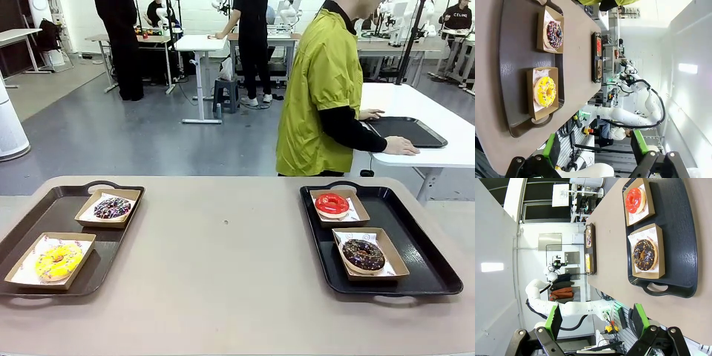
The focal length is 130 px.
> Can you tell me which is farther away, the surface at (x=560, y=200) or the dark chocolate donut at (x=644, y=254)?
surface at (x=560, y=200)
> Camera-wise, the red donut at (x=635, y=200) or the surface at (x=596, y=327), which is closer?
red donut at (x=635, y=200)
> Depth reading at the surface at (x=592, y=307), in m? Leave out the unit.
1.07
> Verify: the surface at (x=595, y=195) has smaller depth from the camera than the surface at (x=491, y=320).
no
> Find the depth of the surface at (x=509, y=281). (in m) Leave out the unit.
3.14
